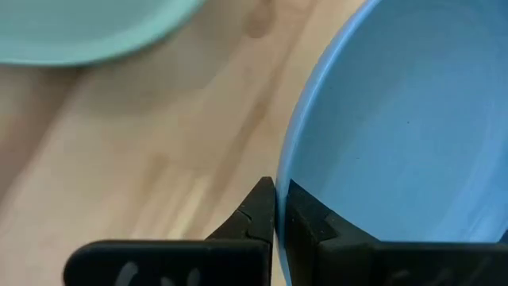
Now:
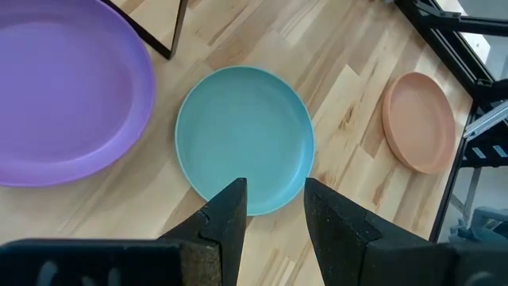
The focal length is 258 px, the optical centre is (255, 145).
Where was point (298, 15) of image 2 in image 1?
out of view
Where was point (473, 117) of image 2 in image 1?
out of view
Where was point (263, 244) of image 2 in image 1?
[122, 145]
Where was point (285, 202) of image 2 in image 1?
[157, 37]
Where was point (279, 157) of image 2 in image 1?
out of view
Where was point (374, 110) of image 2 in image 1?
out of view
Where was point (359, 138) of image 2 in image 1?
out of view
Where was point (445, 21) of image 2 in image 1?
out of view
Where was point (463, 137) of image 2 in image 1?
out of view
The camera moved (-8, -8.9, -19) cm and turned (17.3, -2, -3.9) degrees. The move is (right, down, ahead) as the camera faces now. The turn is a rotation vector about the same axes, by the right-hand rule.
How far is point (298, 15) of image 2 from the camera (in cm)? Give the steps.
In image 1: out of view, so can't triangulate
Depth ≈ 40.1 cm
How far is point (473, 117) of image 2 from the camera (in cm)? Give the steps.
In image 1: out of view, so can't triangulate
Depth ≈ 57.5 cm
